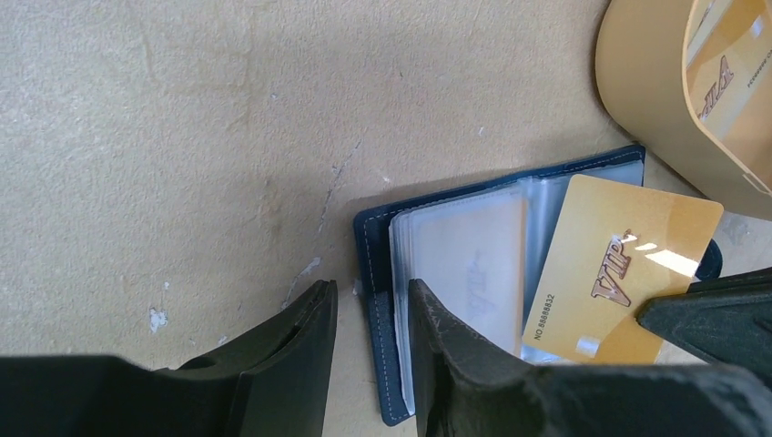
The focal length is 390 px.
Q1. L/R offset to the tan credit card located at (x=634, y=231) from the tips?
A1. Right: 10.6 cm.

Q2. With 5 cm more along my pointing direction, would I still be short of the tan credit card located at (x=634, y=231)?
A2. No.

